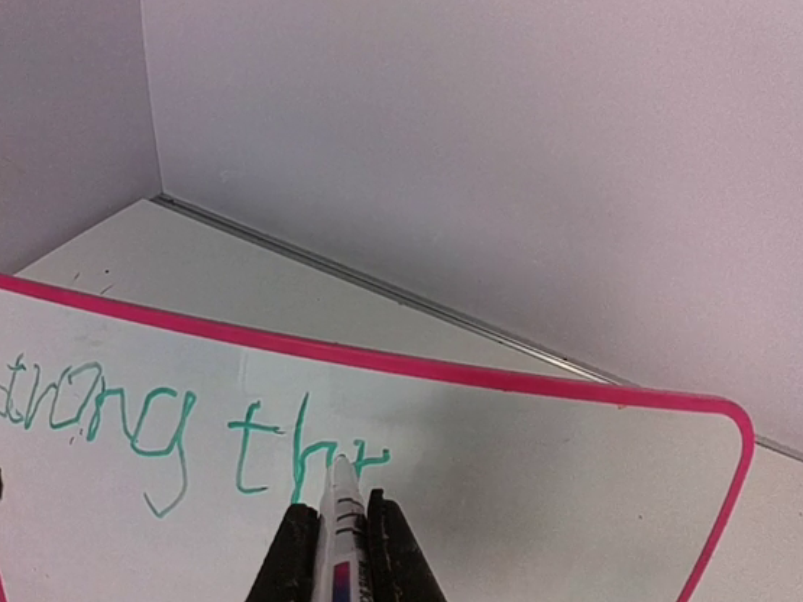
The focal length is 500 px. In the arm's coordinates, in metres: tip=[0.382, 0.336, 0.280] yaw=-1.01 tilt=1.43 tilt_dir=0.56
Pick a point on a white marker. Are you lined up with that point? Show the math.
White marker: at (347, 562)
Spot straight below the gripper: (350, 523)
Error right in the image: about -0.001 m
Error up in the image: about -0.017 m
Image right, in the arm's axes = (cos(yaw), sin(yaw)) = (cos(-1.01), sin(-1.01)) = (0.532, -0.847)
Image up, in the arm's axes = (-sin(yaw), cos(yaw)) = (0.847, 0.532)
Move = error right * image right + error up * image up = -0.001 * (0.532, -0.847) + (-0.017) * (0.847, 0.532) = (-0.015, -0.008) m
New position = tip + move = (0.382, 0.336) + (-0.015, -0.008) = (0.367, 0.328) m
Distance to move = sqrt((-0.015)^2 + (-0.008)^2) = 0.017 m
Lined up (within 0.02 m)? 0.017 < 0.02, so yes
